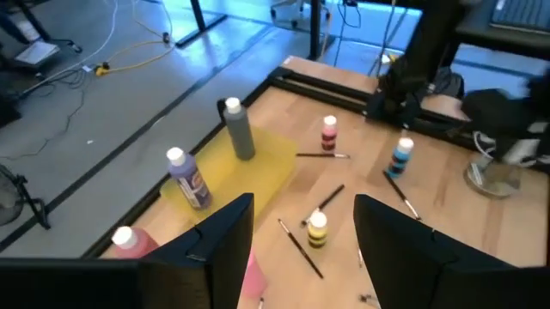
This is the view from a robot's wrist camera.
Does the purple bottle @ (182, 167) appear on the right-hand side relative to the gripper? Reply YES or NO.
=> NO
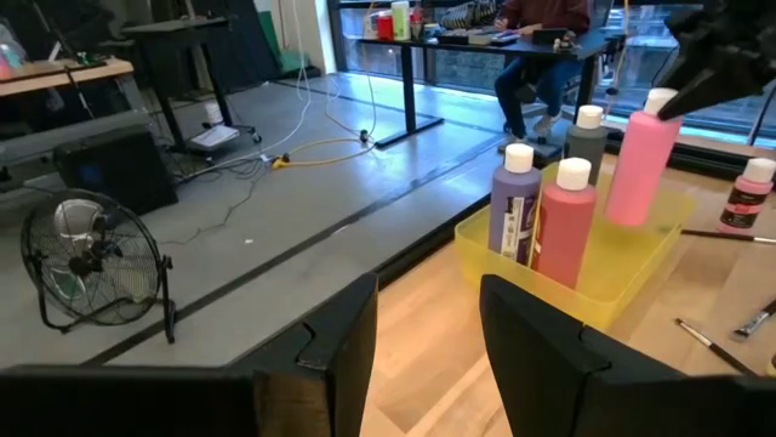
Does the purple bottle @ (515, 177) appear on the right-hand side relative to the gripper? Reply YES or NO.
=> YES
